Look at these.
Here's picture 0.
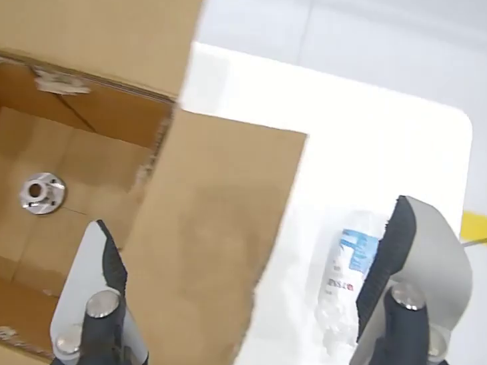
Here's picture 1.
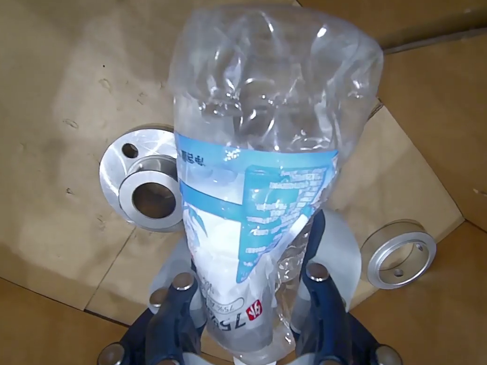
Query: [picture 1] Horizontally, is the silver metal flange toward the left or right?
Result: Right.
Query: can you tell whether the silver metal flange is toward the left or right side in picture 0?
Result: Left.
